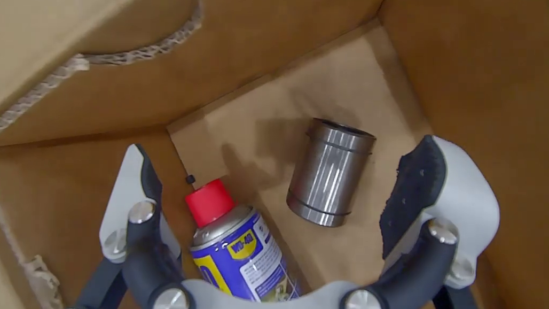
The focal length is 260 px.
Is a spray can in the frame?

yep

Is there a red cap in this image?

yep

